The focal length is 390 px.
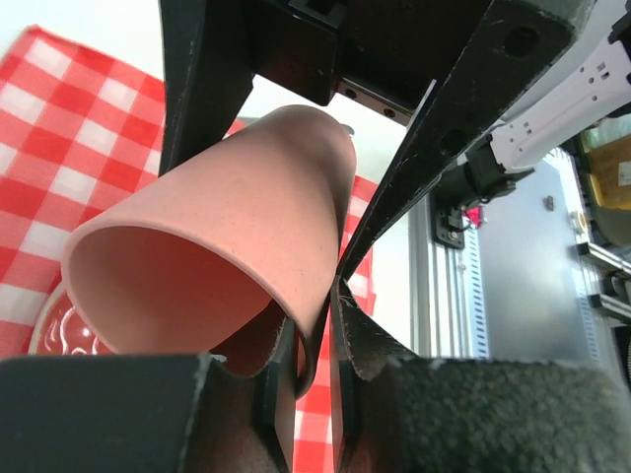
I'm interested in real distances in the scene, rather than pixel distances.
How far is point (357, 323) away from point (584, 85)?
45.6cm

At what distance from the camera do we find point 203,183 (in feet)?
0.39

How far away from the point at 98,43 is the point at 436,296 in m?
0.53

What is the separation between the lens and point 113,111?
1.265 feet

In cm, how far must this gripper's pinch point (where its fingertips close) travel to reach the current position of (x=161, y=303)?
6.4

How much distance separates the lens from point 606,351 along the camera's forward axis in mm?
846

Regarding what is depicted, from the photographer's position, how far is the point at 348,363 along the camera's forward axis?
70mm

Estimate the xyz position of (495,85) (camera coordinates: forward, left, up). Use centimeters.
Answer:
(10.8, -5.0, 4.5)

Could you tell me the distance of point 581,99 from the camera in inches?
16.25

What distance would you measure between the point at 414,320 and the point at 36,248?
0.44 m

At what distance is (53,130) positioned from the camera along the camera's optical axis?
0.35 metres

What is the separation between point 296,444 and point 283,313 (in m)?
0.34

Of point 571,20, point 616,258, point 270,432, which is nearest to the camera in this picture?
point 270,432

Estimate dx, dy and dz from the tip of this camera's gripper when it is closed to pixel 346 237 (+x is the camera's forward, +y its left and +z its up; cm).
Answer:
(35.6, -3.9, 2.3)

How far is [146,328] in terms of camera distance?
15.2cm

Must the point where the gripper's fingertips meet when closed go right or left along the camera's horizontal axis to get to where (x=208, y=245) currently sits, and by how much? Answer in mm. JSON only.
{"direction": "left", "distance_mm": 26}

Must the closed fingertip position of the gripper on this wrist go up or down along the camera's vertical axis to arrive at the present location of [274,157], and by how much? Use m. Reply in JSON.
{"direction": "up", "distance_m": 0.049}

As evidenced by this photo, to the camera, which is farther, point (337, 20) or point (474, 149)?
point (474, 149)

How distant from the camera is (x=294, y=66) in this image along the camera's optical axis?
0.16 m

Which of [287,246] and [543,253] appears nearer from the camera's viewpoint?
[287,246]

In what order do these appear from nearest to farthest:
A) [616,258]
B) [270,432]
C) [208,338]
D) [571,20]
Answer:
[270,432] < [571,20] < [208,338] < [616,258]

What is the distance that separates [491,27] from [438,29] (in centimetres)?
3.0

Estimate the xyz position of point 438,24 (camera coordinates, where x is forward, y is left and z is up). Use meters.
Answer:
(0.122, -0.038, 0.070)

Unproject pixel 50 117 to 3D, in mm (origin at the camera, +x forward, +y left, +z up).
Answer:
(350, 245, 115)

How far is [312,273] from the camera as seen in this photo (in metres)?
0.12

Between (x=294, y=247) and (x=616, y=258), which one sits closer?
(x=294, y=247)

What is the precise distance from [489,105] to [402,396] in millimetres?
104
